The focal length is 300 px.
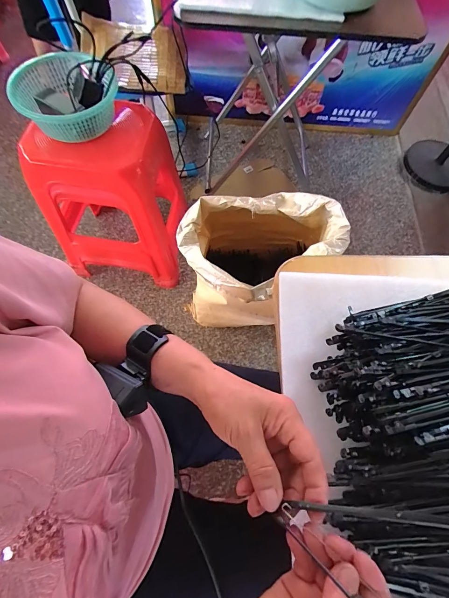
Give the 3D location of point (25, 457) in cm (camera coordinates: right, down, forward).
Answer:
(-12.8, 10.2, 19.3)

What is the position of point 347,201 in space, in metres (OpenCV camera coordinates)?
(0.570, -0.452, 1.386)

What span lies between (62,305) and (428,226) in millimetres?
1549

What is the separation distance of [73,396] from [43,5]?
1.246 meters

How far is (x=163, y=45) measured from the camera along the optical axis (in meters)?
1.103

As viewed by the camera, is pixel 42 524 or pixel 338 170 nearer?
pixel 42 524

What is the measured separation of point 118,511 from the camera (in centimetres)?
24.2

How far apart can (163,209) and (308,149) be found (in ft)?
2.550

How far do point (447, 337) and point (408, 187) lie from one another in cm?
137.6

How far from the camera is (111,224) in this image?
1299 millimetres

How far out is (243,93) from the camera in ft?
4.386

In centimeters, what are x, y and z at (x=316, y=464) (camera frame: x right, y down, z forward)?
(6.9, 12.5, 22.6)

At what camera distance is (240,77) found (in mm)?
1359

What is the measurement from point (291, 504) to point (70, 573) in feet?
0.512

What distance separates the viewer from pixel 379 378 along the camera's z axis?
11.60 inches

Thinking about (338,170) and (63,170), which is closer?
(63,170)

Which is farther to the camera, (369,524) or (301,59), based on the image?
(301,59)

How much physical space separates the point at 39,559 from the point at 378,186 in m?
1.650

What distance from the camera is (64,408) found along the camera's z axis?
0.217m

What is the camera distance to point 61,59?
776 millimetres

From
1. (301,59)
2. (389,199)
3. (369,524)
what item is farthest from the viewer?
(389,199)

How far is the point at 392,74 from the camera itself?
1289mm

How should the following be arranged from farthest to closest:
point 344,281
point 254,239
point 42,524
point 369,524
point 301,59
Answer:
point 301,59 > point 254,239 > point 344,281 > point 369,524 > point 42,524
